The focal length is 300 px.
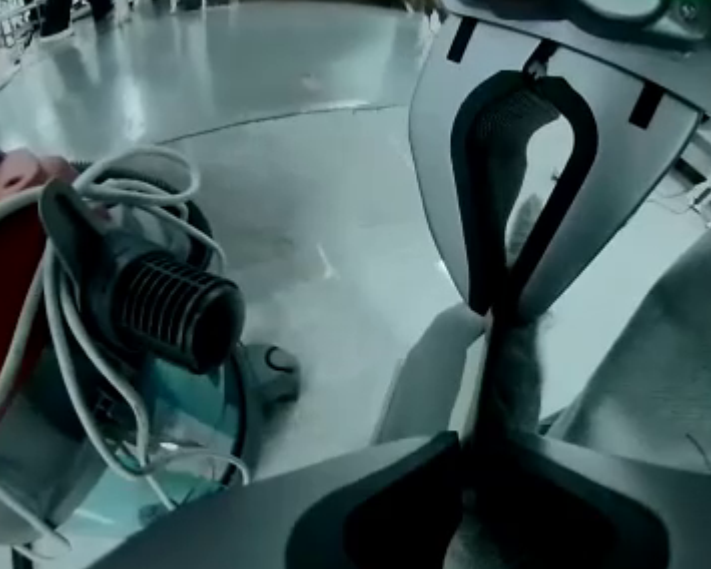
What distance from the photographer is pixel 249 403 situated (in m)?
0.406

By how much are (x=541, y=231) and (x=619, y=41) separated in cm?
7.0

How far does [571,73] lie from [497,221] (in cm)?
6.9

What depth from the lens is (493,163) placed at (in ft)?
0.383

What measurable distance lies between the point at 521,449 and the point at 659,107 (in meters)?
0.113

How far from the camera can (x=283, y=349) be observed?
1.515ft

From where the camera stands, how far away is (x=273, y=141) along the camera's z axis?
0.470m

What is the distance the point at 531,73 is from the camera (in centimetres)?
7.8

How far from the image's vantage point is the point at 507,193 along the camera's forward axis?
0.127 metres

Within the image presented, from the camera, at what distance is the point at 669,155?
0.051 meters

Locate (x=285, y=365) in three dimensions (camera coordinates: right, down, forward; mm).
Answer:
(-104, 116, 447)

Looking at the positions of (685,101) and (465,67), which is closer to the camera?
(685,101)

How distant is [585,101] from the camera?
0.065 m

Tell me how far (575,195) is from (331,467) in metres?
0.114

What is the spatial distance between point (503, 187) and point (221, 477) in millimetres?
402

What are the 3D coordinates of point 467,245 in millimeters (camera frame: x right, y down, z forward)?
(45, -16, 116)

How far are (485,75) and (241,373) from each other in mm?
429

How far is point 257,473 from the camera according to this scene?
0.397 metres

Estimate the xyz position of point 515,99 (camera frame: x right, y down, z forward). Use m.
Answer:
(0.057, -0.073, 0.094)
